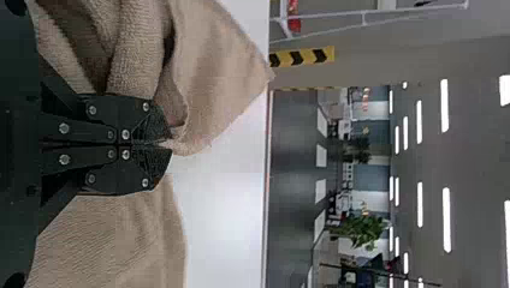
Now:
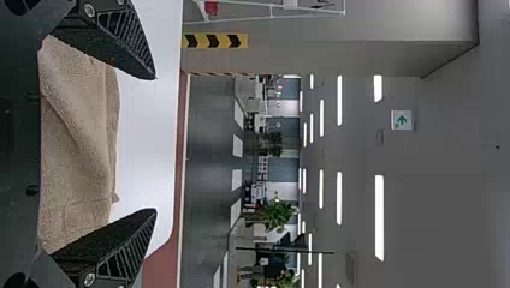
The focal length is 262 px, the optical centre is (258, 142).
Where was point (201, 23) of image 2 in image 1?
[284, 40]
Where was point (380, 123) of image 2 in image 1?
[508, 131]
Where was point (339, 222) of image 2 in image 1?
[448, 248]
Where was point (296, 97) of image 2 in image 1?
[385, 98]
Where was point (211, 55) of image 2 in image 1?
[294, 73]
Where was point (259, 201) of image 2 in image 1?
[345, 212]
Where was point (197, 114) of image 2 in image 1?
[280, 129]
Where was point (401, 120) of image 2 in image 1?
out of view
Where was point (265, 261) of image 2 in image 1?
[351, 275]
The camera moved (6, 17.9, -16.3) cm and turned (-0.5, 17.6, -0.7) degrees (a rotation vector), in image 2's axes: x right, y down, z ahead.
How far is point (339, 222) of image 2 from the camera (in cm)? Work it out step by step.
Same point in image 1: (448, 248)
Lens distortion: small
Without the rotation = (448, 248) rotated by (0.5, -17.6, 0.7) degrees = (343, 232)
Shift in y = 232 - 222 = 10 px
Pixels from centre = 232 - 142 = 90 px
Depth = (focal length · move down - pixels from centre · move ahead) / shift = (262 · 17.9 - 90 · (-16.3)) / 10 = (4689.8 - (-1467)) / 10 = 6156.8 / 10 = 615.7 cm
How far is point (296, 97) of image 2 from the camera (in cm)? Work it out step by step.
Same point in image 1: (385, 98)
Lens distortion: small
Without the rotation = (385, 98) rotated by (0.5, -17.6, 0.7) degrees = (297, 101)
Shift in y = 101 - 97 = 4 px, too small to triangulate
Depth ≈ 969.7 cm
